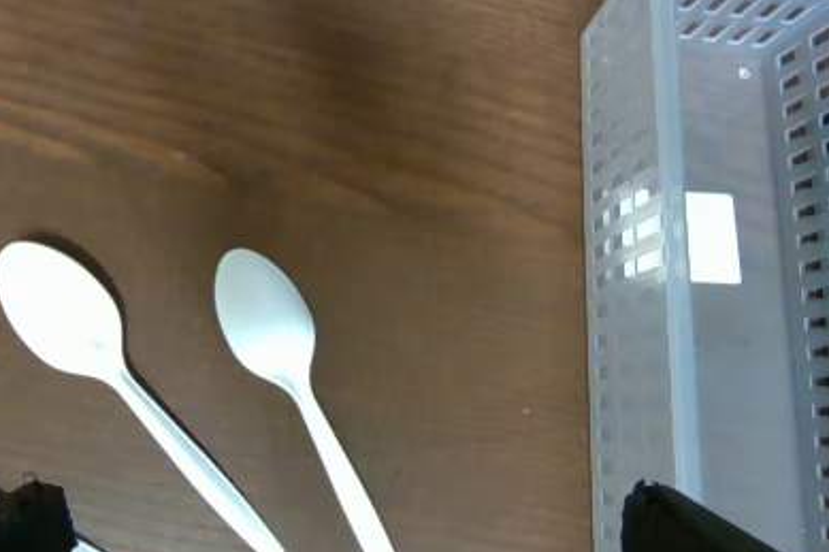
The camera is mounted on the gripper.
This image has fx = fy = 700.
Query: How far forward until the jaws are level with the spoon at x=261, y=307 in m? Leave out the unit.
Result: 0.194
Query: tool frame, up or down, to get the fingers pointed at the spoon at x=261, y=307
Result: down
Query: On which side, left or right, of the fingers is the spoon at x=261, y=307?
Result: left
